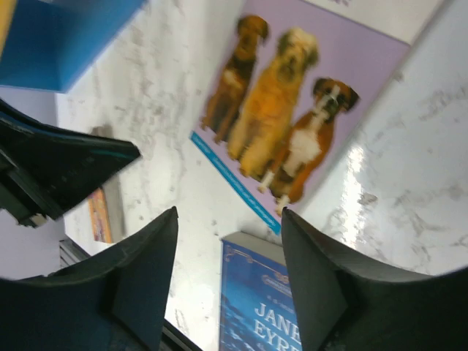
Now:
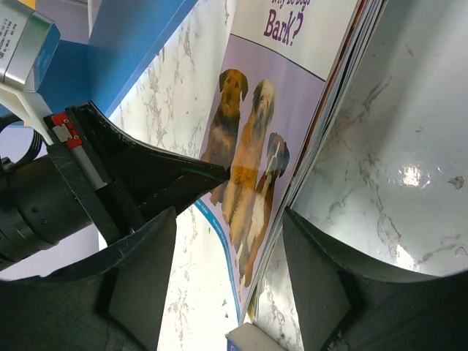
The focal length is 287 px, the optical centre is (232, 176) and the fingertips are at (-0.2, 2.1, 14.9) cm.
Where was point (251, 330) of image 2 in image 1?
[243, 235]
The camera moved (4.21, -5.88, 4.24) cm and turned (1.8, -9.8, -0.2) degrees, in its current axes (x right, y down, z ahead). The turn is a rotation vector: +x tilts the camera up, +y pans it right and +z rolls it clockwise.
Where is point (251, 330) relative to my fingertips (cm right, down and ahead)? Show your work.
Same point in image 1: (243, 235)
Lens distortion: small
Without the rotation = (243, 235) rotated by (-1.8, 9.8, 0.2) degrees = (293, 246)
Shift in y = 246 − 330 = -84 px
Pixels from centre = 246 − 176 = 70 px
Depth = (focal length × move down − pixels from centre × move ahead) / shift = (287 × (-5.88) − 70 × 4.24) / (-84) = (-1687.56 − 296.8) / (-84) = -1984.36 / (-84) = 23.6 cm
Right of the camera ≈ 1.6 cm
Down from the camera ≈ 12.8 cm
From the fingertips = (right, down, depth) − fingertips = (1.6, 12.8, 23.6) − (-0.2, 2.1, 14.9) = (1.8, 10.7, 8.7) cm
Is that point where the fingertips would close? no
